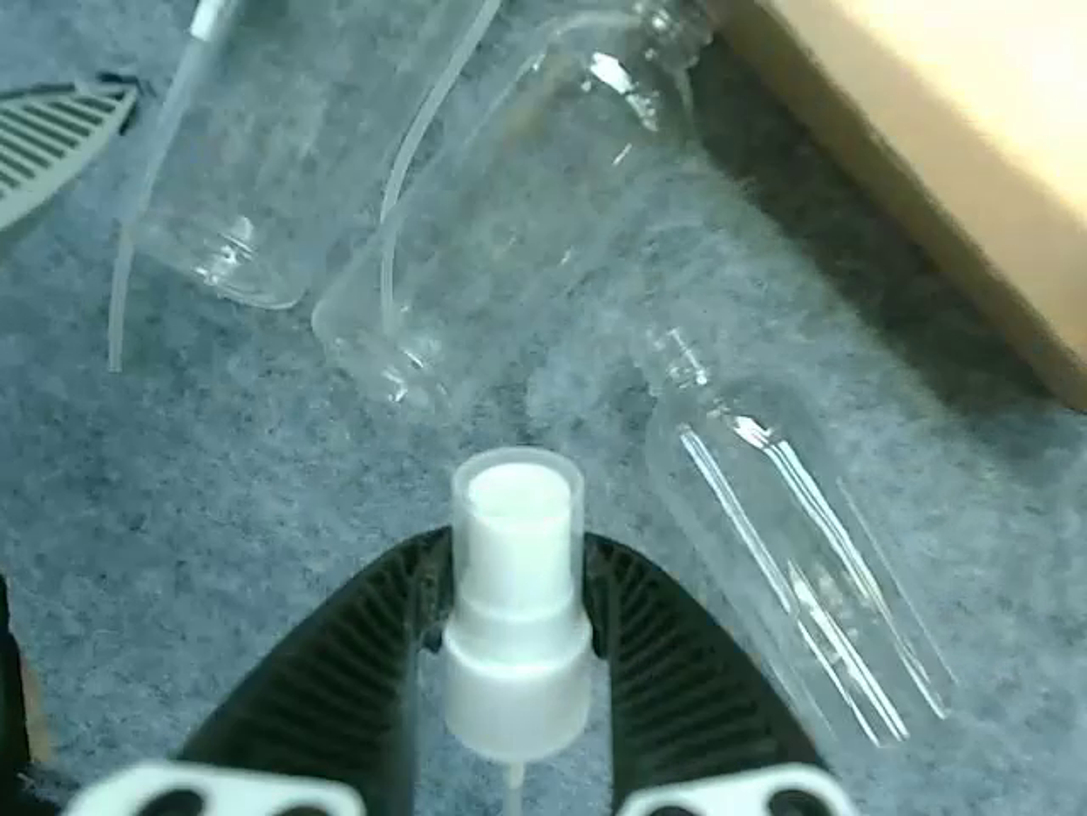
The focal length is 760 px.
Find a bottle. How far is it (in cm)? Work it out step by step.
Pixel: (512, 213)
Edges: (465, 141), (596, 254)
Size in the image = √((596 - 465)² + (254 - 141)²) = 173 px
Physical size ≈ 4.3 cm
Distance = focal length · physical size / size in the image = 760 · 4.3 / 173 = 18.9 cm
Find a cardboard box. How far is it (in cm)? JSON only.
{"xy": [948, 106], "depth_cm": 19.0}
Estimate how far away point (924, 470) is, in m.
0.208
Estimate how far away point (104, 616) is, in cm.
22.1
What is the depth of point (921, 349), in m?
0.201
